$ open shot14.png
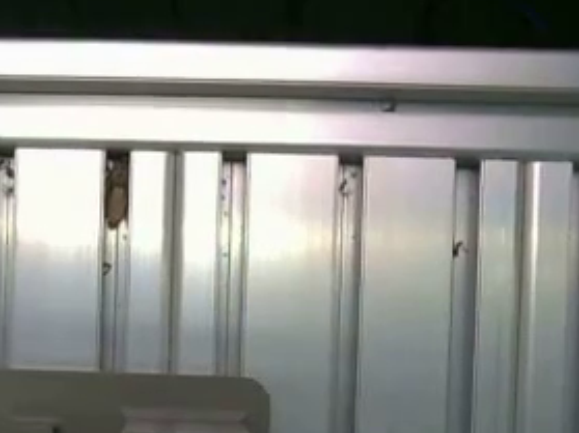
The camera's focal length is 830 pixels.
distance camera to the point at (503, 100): 31 centimetres
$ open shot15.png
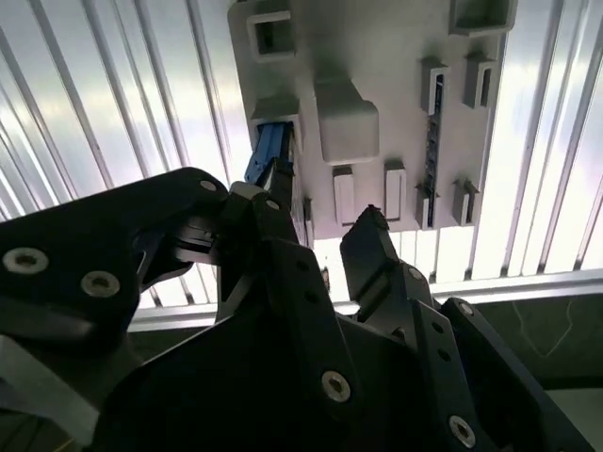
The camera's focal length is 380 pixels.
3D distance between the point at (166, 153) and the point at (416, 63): 23 centimetres
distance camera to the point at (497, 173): 35 centimetres
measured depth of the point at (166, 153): 35 centimetres
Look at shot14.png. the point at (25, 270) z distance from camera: 28 centimetres
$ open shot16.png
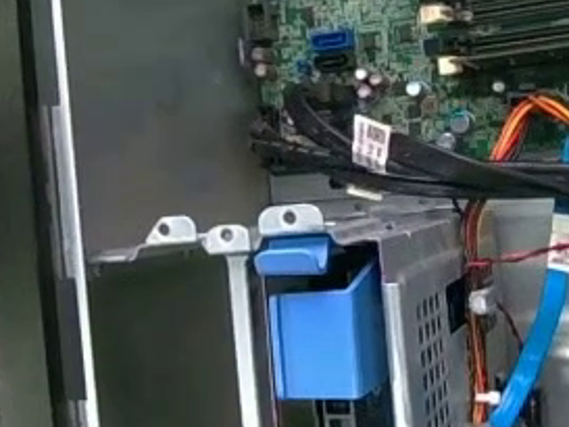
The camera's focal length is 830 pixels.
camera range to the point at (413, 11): 33 centimetres
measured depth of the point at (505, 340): 31 centimetres
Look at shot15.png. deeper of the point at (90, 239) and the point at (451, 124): the point at (451, 124)
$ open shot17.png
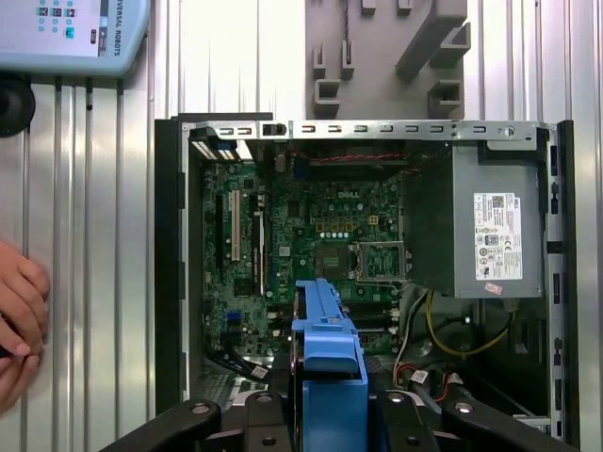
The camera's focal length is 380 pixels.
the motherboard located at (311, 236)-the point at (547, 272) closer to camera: the point at (547, 272)
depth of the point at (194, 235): 37 centimetres
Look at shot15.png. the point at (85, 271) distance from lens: 7 centimetres
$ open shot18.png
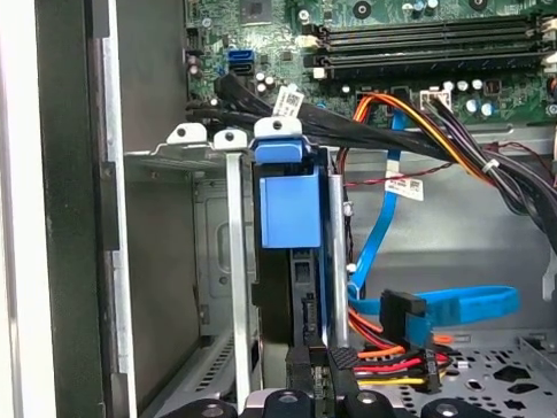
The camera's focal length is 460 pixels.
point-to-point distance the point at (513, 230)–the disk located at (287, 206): 21 centimetres
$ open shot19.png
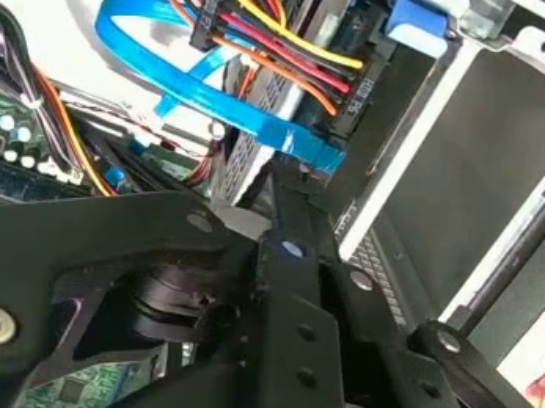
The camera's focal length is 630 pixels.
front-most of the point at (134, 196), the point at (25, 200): the point at (134, 196)
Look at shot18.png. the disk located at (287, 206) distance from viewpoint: 17 centimetres
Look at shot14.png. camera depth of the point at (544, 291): 30 centimetres
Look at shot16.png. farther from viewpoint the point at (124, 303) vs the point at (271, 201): the point at (271, 201)
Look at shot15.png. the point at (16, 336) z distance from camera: 6 centimetres
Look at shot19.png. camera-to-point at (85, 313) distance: 10 centimetres
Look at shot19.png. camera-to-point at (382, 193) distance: 20 centimetres
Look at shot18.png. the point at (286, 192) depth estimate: 17 centimetres
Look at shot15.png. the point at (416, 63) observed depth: 30 centimetres
